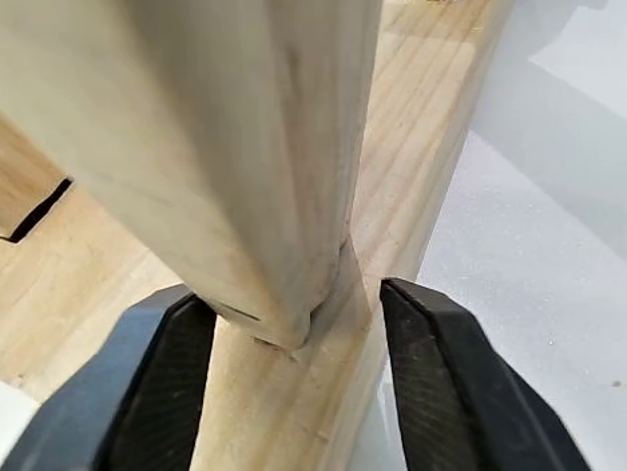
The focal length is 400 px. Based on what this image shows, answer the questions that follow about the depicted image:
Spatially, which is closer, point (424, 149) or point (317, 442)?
point (317, 442)

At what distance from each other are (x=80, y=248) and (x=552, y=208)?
0.16 meters

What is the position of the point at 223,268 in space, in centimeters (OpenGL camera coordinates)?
(-1.4, -0.5, -6.3)

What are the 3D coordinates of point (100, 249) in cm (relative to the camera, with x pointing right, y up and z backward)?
(-6.5, -0.4, -12.3)

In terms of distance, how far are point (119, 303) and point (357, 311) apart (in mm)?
66

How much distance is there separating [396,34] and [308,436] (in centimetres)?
15.9

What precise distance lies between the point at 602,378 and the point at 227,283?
0.11 m

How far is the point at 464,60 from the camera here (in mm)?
160

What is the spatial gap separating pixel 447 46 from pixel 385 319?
122 mm

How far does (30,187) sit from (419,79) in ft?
0.46

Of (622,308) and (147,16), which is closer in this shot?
(147,16)

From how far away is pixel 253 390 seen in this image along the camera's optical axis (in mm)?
97

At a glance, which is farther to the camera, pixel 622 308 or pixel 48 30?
pixel 622 308

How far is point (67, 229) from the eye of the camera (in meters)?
0.13

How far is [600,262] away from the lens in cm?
13.6

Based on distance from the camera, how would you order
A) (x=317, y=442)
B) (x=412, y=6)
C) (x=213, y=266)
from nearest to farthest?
1. (x=213, y=266)
2. (x=317, y=442)
3. (x=412, y=6)

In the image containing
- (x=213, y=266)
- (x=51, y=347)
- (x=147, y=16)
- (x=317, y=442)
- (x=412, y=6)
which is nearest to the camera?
(x=147, y=16)

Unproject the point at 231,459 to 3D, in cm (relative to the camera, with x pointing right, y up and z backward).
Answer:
(-1.8, -5.1, -9.0)

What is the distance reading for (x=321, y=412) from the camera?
9.2 cm

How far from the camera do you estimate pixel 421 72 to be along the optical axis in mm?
157

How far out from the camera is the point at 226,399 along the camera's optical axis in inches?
3.97

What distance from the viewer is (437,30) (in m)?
0.17

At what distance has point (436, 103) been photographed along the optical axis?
14.4 cm
